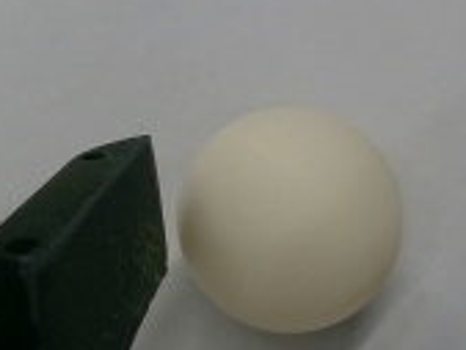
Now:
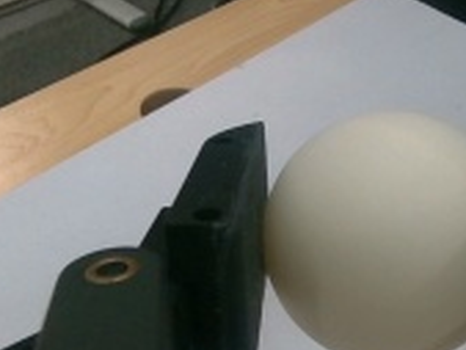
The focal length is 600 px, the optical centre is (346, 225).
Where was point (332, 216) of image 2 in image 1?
moved
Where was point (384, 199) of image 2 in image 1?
moved
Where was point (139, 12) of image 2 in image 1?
out of view
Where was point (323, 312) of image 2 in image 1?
moved
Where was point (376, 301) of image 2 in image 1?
moved
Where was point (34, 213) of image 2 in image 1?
out of view
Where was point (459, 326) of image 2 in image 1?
moved
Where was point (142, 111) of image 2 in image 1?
out of view
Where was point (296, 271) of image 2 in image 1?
moved
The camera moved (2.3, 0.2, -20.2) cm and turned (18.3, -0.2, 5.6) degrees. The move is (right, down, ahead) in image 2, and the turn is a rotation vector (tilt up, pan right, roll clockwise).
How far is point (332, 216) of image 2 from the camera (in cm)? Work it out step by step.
In image 1: it moved, so can't triangulate
Estimated depth ≈ 9.8 cm
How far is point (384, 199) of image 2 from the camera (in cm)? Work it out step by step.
In image 1: it moved, so can't triangulate
Estimated depth ≈ 9.8 cm
